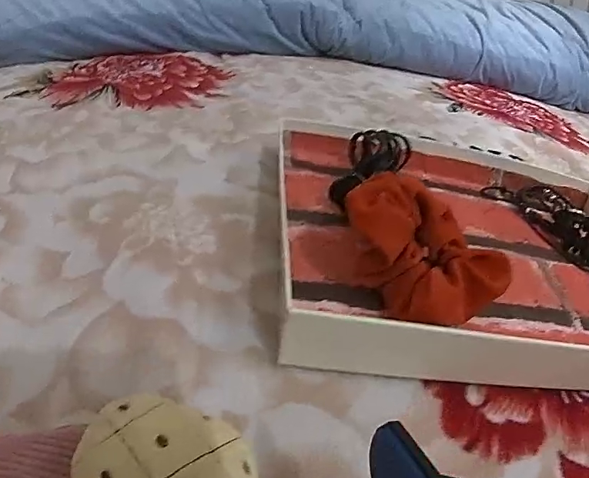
How far off is the surface at x=71, y=436 from whoever took this picture (m)? Answer in a sentence.
Answer:
I'd say 0.144m.
What is the true 3D distance from the surface at x=76, y=33 to the surface at x=71, y=436 (m)? Tell me briefly.
Answer:
Somewhere around 0.690m.
Checking: how far is the surface at x=266, y=407 from the surface at x=404, y=162 (m)? Tell me briefly.
Answer:
Roughly 0.242m in a straight line.
From the camera's point of view, which is nearer: the surface at x=266, y=407 or the surface at x=404, y=162? Answer in a sentence.
Answer:
The surface at x=266, y=407 is closer to the camera.
